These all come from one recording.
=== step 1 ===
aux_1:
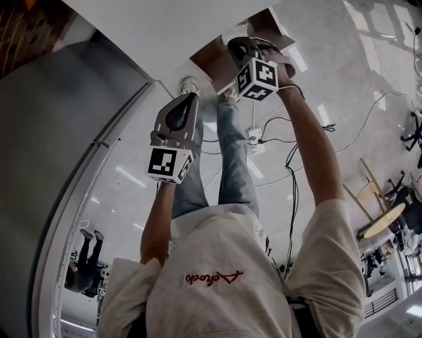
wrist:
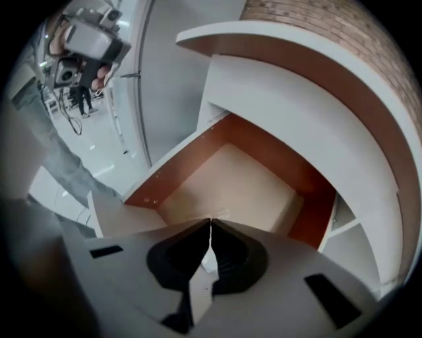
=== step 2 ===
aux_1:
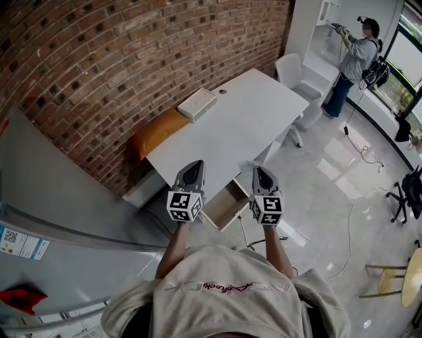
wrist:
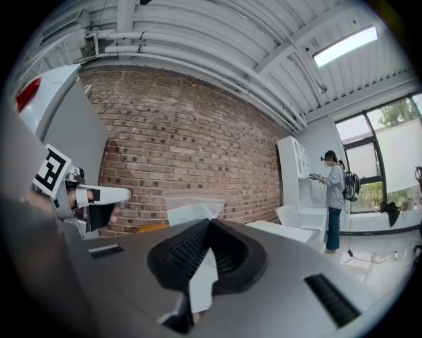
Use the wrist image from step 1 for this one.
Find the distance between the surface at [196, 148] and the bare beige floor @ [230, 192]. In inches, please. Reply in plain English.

As the crow flies, the surface at [196, 148] to the bare beige floor @ [230, 192] is 5.1 inches.

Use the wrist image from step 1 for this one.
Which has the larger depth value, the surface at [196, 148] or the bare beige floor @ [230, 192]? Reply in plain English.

Depth comparison of the surface at [196, 148] and the bare beige floor @ [230, 192]: the farther is the bare beige floor @ [230, 192].

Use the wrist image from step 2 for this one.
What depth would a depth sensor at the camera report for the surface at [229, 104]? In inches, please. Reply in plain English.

The surface at [229, 104] sits 48.0 inches from the camera.

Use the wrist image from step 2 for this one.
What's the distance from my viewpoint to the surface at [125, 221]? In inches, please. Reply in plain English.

The distance from the camera to the surface at [125, 221] is 21.8 inches.

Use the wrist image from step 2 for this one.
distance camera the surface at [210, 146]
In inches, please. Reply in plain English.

Seen from the camera, the surface at [210, 146] lies at a depth of 38.0 inches.

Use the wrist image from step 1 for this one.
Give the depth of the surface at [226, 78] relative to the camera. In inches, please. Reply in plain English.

The z-distance from the camera to the surface at [226, 78] is 4.5 inches.

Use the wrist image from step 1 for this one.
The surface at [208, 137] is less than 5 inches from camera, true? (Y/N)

N.

